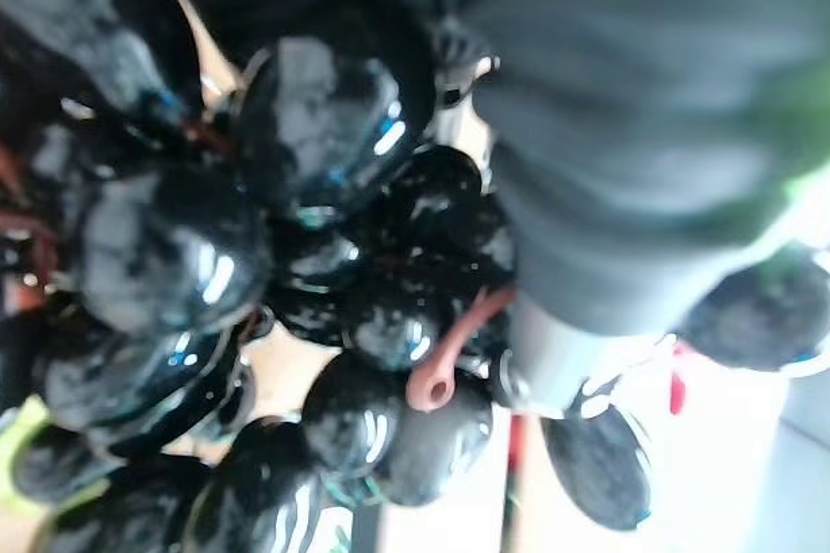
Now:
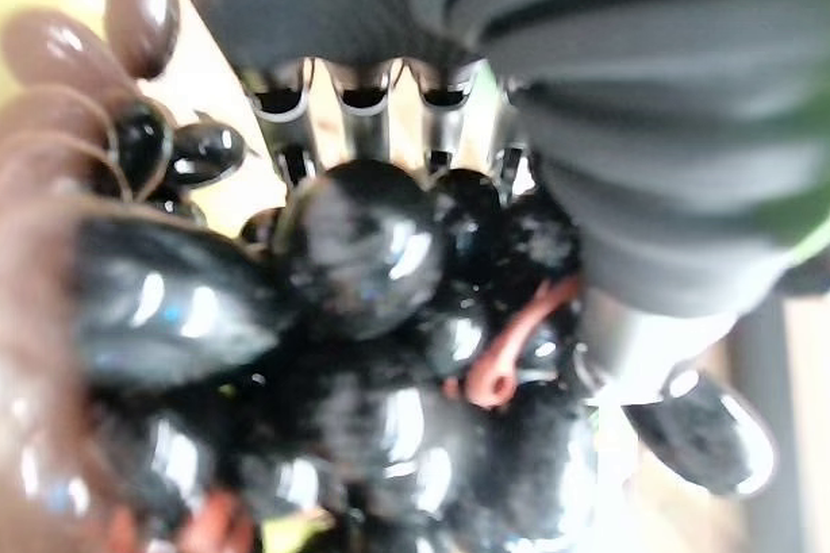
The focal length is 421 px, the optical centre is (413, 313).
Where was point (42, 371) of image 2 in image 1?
out of view
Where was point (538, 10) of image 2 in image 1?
on the gripper
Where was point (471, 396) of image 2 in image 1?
moved
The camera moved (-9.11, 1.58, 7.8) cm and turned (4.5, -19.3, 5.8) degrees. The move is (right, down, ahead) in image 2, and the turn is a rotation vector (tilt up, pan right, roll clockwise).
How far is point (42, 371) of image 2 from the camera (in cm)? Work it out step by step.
In image 1: out of view, so can't triangulate
Depth ≈ 5.7 cm
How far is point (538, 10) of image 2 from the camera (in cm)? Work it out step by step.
In image 1: it moves with the camera, so can't triangulate
Depth ≈ 4.1 cm
